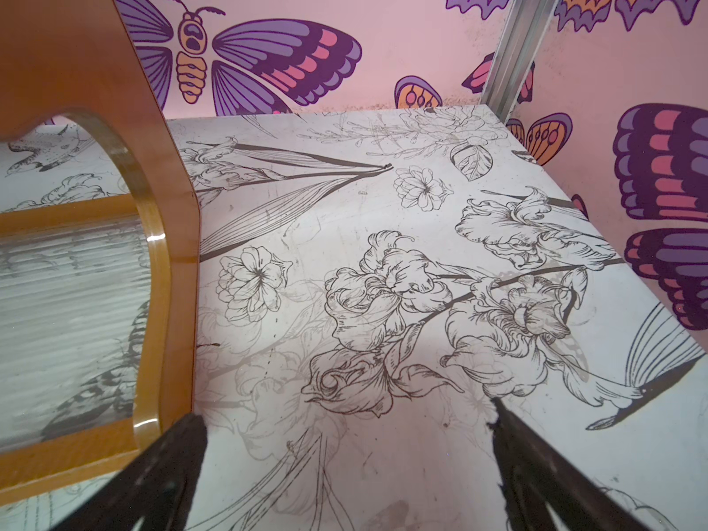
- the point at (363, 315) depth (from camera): 208mm
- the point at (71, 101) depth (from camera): 105mm
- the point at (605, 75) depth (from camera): 294mm
